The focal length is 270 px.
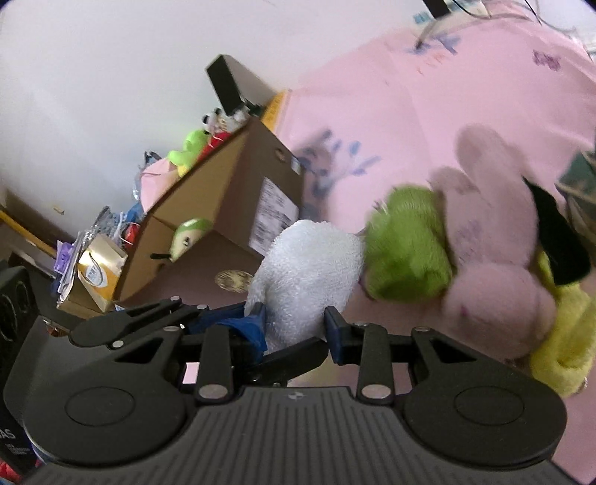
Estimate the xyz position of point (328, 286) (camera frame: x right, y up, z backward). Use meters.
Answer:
(0.016, -0.023, -0.143)

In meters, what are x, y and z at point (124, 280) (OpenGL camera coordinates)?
(-0.304, -0.066, -0.418)

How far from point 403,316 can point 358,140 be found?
0.247 metres

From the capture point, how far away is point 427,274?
14.4 cm

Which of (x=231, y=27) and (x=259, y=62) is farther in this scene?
(x=259, y=62)

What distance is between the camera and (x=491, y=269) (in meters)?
0.117

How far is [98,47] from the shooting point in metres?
0.511

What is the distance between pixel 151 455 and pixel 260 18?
72.4 cm

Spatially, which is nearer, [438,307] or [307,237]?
[307,237]

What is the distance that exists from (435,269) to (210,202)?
0.417 meters

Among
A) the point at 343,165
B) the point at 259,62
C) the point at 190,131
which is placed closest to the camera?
the point at 343,165

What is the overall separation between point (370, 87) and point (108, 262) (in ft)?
3.104

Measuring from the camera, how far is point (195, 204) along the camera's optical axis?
0.482 metres

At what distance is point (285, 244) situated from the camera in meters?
0.154

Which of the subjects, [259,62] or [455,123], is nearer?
[455,123]

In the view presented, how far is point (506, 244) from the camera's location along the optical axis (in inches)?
4.52

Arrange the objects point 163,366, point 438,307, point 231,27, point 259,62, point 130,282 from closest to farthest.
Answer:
point 163,366, point 438,307, point 130,282, point 231,27, point 259,62

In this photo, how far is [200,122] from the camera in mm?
770

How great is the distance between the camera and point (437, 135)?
25.9 centimetres

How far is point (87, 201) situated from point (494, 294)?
167.1cm

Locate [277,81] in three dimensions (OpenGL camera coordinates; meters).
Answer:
(-0.053, 0.420, -0.638)

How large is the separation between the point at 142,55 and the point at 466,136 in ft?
2.708

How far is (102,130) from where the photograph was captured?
31.39 inches
